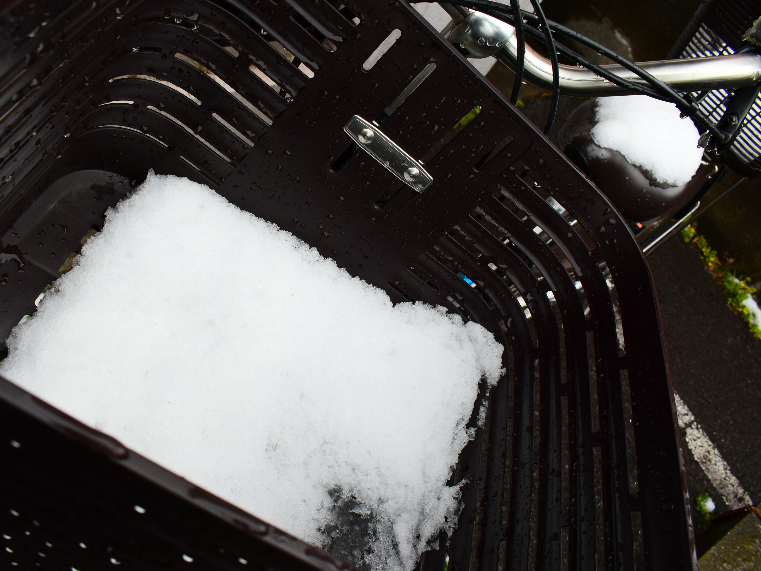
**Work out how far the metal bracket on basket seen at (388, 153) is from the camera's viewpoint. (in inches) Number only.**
17

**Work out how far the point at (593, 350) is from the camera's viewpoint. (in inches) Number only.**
17

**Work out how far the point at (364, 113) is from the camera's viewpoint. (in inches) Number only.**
16

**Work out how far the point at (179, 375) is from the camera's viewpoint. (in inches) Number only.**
18

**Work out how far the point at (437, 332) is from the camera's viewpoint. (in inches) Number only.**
21

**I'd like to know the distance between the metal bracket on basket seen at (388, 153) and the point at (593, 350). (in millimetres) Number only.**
211

